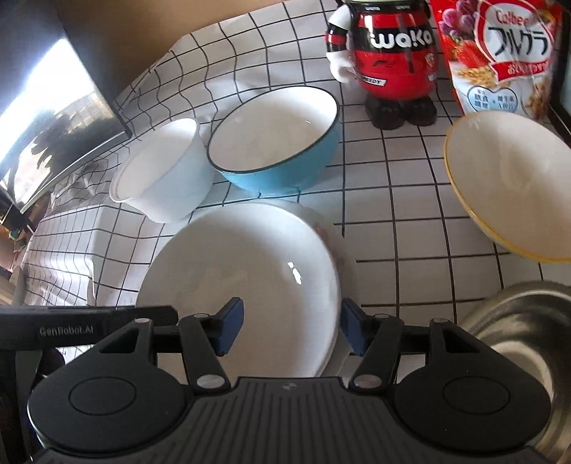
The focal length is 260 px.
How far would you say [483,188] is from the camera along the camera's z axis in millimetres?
194

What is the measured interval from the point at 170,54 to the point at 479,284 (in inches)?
19.53

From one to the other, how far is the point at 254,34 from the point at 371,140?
229 mm

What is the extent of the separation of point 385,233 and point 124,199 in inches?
11.18

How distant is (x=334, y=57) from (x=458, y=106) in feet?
0.628

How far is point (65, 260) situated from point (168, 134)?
11.48 inches

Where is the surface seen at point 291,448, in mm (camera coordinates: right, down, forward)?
(0, 37, 37)

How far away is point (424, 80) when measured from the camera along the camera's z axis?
215 millimetres

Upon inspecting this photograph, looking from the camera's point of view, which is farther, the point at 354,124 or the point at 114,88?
the point at 114,88

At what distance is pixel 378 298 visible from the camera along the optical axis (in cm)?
20.2

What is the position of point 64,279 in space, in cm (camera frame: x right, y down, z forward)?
(-44.1, 7.8, 38.0)

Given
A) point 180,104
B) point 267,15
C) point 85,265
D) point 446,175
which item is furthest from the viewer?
point 180,104

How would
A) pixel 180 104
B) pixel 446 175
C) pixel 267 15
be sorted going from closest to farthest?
pixel 446 175, pixel 267 15, pixel 180 104

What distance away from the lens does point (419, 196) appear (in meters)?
0.234

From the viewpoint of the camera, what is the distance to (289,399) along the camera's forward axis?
5.0 cm

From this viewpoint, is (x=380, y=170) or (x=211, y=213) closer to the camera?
(x=211, y=213)

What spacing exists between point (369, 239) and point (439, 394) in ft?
0.627

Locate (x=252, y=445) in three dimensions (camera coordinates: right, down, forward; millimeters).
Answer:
(-7, 37, 37)

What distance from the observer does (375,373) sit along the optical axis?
5.9cm

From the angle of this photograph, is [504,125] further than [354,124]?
No

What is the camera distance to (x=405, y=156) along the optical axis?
26.3 centimetres

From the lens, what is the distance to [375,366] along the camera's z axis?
0.204 feet

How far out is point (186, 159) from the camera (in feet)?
0.871
